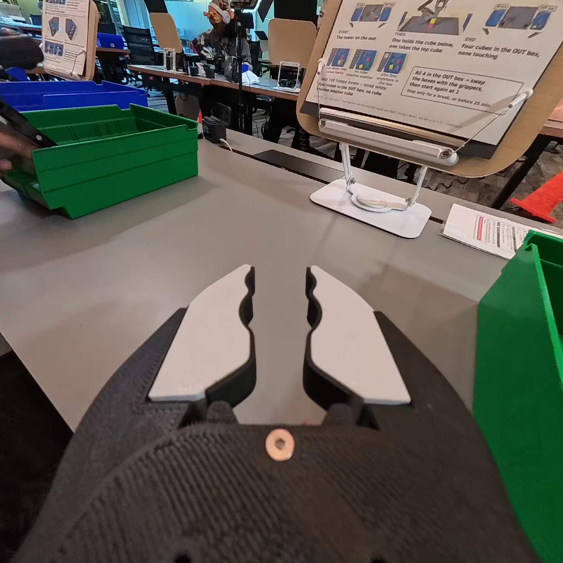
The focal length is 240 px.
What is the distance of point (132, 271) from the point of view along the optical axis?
0.993ft

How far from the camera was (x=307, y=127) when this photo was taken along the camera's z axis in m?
0.418

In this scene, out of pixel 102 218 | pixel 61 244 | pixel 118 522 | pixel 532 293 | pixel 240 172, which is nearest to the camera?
pixel 118 522

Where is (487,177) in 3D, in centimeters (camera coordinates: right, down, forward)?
(267.4, -135.1, 307.0)

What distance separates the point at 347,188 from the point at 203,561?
1.906 ft

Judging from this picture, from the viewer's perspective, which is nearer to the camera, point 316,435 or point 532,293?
point 316,435

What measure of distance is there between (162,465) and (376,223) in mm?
466

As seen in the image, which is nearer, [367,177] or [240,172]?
[240,172]

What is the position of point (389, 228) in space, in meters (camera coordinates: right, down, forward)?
(0.198, -0.097, 0.433)

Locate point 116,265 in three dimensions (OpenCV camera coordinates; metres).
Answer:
(-0.215, -0.021, 0.308)

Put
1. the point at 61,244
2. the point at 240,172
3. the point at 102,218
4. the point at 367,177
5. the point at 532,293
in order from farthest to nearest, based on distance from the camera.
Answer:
the point at 367,177, the point at 240,172, the point at 102,218, the point at 61,244, the point at 532,293

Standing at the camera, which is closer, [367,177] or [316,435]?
[316,435]

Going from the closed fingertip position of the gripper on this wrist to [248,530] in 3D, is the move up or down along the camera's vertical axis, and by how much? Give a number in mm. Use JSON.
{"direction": "down", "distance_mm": 49}

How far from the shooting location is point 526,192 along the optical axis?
9.140 ft

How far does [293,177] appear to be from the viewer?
0.580 m

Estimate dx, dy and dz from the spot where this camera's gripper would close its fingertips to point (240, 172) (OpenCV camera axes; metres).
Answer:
(-0.098, -0.257, 0.427)

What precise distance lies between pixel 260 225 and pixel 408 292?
0.252 m

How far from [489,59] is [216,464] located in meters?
0.464

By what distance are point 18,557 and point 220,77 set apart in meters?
2.782

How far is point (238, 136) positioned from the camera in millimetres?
799

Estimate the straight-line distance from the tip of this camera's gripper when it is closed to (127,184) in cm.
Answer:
41.0

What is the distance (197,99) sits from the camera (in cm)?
248.0

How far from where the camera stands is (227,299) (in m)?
0.100

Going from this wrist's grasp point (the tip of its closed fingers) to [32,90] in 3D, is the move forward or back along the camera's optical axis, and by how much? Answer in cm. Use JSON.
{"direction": "forward", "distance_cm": 51.8}

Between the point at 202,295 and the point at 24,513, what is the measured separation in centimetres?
22.0

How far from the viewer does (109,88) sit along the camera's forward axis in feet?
2.552

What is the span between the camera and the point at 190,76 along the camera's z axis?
2136mm
